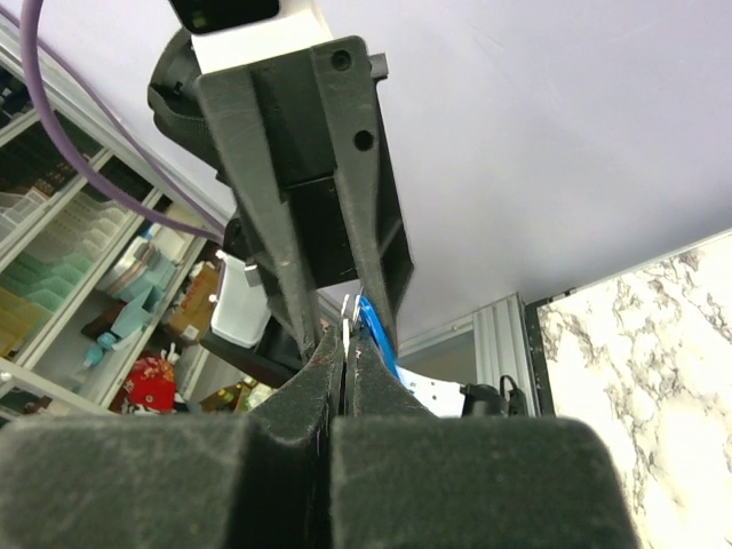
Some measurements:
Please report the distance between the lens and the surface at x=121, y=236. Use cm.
218.3 cm
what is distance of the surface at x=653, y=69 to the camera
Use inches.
20.6 in
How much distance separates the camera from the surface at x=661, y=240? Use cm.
69.0 cm
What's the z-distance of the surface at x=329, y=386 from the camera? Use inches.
3.7 in
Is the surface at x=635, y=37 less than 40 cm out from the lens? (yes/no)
no
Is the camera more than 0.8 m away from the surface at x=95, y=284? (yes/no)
yes
